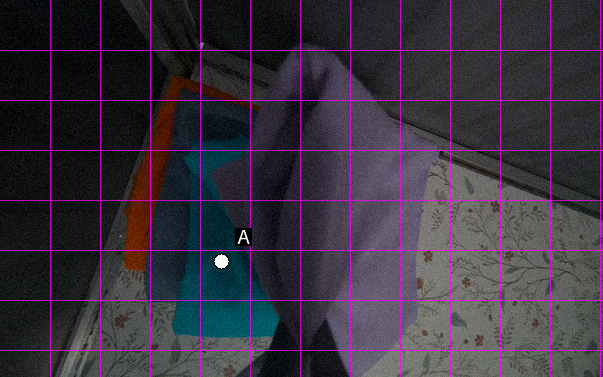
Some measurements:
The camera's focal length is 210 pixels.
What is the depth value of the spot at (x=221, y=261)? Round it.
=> 19 centimeters
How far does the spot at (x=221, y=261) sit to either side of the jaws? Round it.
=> left 7 centimeters
